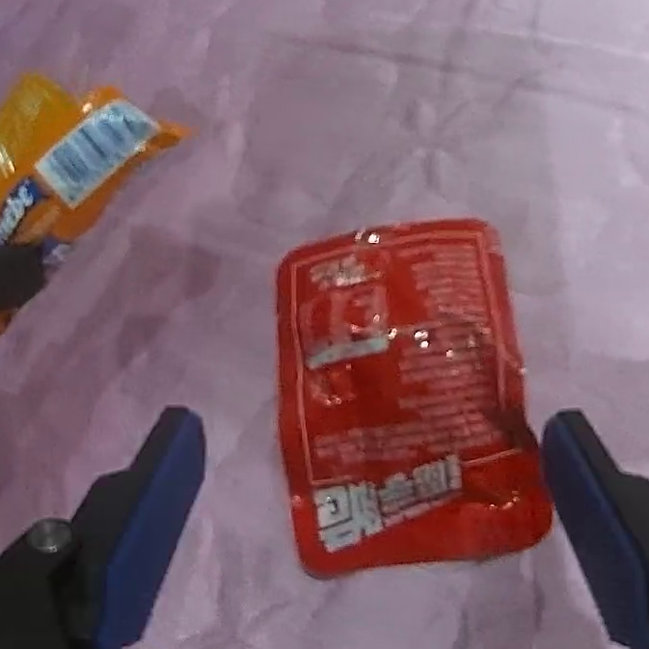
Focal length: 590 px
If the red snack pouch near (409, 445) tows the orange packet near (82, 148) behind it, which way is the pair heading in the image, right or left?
Right

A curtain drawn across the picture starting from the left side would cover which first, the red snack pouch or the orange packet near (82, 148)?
The orange packet

